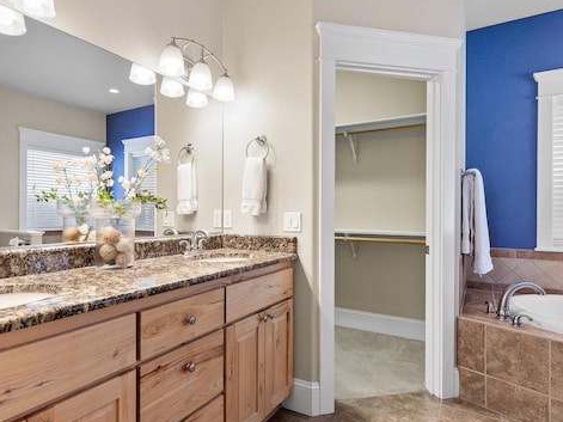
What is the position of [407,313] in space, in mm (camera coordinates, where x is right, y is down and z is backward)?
(1131, 939, -3428)

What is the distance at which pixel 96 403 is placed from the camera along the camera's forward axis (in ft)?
3.15

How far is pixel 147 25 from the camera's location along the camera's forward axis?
199 centimetres

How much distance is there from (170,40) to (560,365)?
8.97 feet

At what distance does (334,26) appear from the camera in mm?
2154

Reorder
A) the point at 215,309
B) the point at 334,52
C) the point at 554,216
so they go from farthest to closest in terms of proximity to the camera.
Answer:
the point at 554,216 > the point at 334,52 > the point at 215,309

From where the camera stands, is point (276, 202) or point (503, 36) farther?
point (503, 36)

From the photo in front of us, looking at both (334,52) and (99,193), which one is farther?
(334,52)

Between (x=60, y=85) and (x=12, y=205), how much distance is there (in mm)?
560

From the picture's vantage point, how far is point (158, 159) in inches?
79.4

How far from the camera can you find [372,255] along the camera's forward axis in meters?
3.60

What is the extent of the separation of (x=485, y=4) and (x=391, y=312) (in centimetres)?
265

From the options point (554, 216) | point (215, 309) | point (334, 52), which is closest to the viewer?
point (215, 309)

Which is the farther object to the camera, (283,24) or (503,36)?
(503,36)

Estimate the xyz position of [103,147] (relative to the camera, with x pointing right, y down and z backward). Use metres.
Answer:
(-0.83, -0.29, -1.70)

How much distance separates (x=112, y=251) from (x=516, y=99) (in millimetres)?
3372

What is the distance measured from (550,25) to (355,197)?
6.65 ft

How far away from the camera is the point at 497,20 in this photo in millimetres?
3297

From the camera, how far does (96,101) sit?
1.73m

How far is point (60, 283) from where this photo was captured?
1.20 m

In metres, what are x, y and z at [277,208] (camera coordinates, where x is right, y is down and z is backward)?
(-0.03, -0.01, -2.24)

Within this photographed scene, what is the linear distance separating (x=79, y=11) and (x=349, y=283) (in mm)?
3054

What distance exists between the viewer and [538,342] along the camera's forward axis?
206cm
